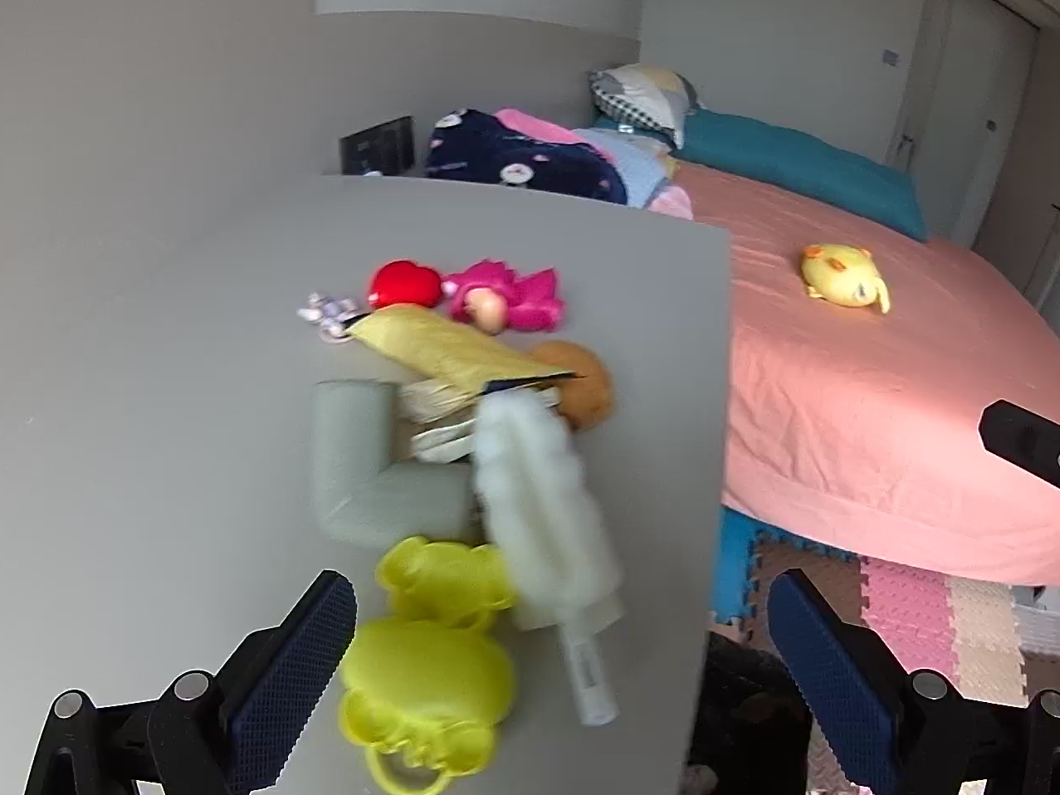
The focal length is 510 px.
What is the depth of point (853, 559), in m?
1.08
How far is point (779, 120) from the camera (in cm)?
230.8
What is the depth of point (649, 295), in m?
0.34
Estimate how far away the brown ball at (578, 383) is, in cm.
23.9
